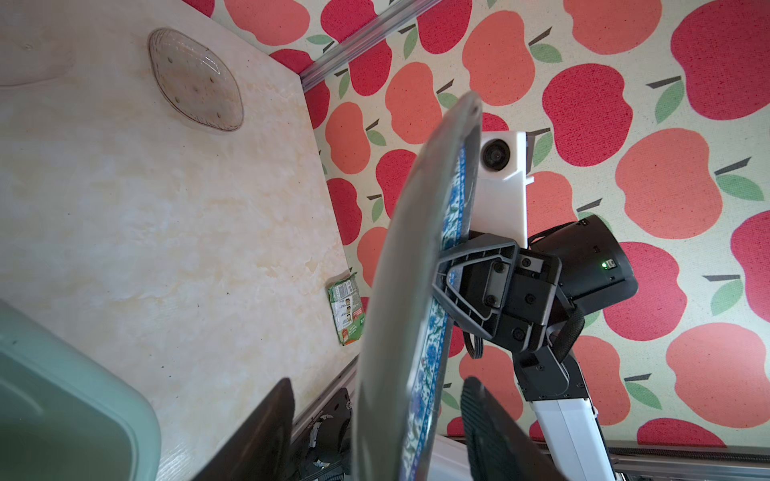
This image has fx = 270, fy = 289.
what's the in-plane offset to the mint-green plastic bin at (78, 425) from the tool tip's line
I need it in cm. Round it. 17 left, 7 down
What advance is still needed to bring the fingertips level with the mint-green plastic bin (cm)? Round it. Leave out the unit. 3
